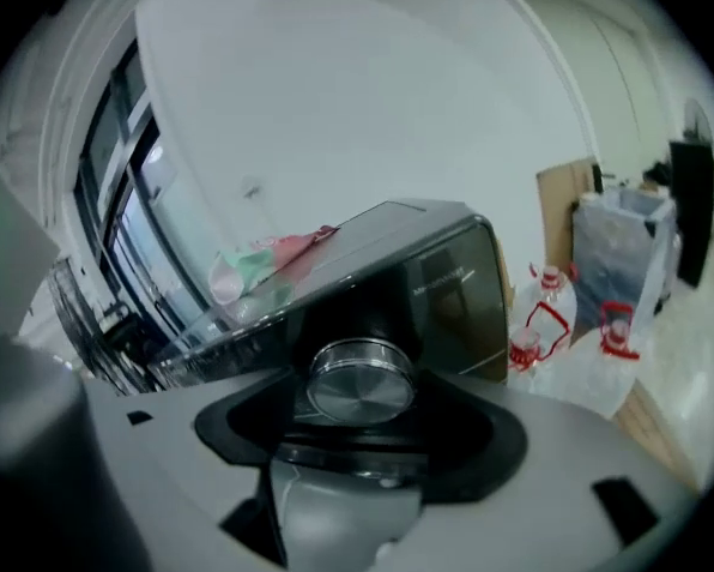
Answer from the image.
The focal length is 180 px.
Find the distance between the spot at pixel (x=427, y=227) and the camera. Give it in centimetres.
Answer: 10.8 centimetres
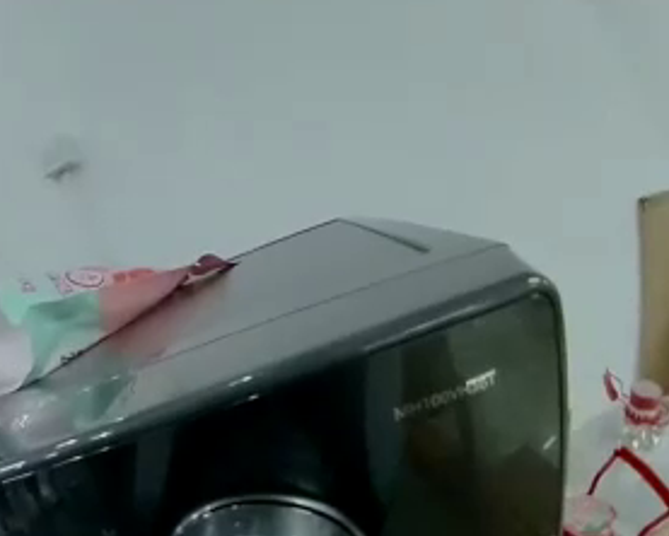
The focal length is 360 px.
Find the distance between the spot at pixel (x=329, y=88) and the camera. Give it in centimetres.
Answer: 78.8 centimetres
